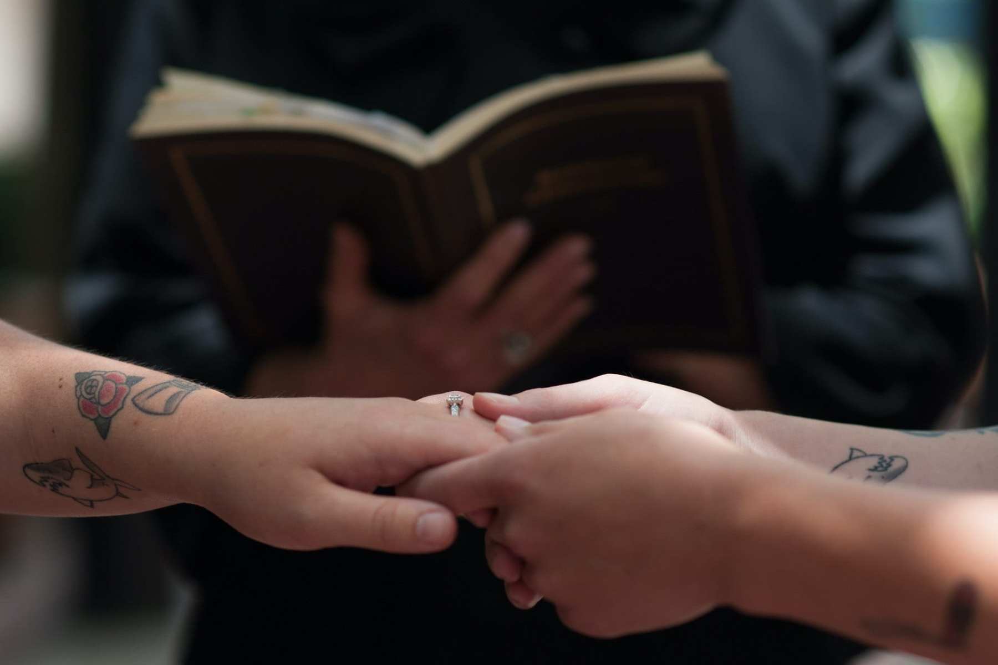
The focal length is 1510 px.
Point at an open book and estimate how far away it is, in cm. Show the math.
Pixel: (465, 188)
Opposite edges: (156, 178), (744, 213)
Span in pixels = √((744 - 156)² + (213 - 178)²) = 589 px
Physical span ≈ 29.0 cm
Distance = focal length × physical span / span in pixels = 1510 × 29.0 / 589 = 74.3 cm
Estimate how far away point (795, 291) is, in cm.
80.8
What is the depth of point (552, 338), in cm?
78.7
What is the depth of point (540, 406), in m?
0.62
